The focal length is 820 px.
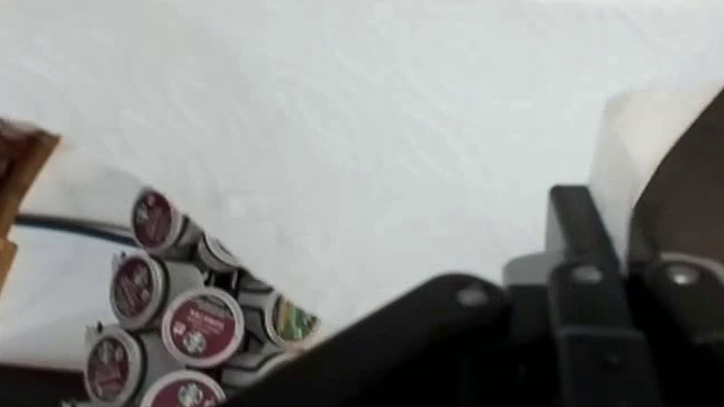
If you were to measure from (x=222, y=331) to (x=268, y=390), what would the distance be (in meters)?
0.448

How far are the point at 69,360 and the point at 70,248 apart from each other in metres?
0.270

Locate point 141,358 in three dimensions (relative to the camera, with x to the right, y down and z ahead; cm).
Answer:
(-13.8, 9.7, 54.3)

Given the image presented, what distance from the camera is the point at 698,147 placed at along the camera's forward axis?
1.681 m

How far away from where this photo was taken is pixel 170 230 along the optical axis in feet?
1.935

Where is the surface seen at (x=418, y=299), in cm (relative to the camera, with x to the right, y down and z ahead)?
(0.8, 1.4, 12.0)

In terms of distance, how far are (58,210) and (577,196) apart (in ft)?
2.034

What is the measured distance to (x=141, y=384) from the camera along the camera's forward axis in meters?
0.541

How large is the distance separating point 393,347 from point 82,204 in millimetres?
631

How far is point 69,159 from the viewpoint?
2.106 feet

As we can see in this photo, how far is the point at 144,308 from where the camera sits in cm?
56.1

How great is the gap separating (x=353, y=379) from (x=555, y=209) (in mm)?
68

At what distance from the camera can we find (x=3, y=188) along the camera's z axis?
1.832 ft

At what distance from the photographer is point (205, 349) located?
1.757 ft

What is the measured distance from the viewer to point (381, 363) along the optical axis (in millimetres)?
105

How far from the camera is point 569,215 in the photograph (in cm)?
15.0

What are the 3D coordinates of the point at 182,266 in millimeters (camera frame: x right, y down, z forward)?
(-120, 42, 574)
